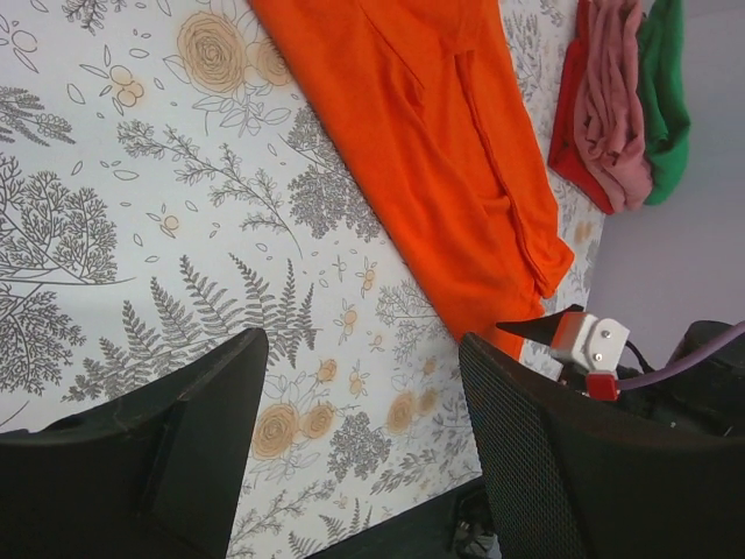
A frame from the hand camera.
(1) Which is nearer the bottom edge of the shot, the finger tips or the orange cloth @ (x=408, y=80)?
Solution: The finger tips are closer to the bottom edge than the orange cloth @ (x=408, y=80).
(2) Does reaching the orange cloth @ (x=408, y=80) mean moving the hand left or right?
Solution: right
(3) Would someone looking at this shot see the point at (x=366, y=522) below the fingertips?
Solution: Yes.
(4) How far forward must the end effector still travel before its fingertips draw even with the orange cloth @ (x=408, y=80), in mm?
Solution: Still 244 mm.
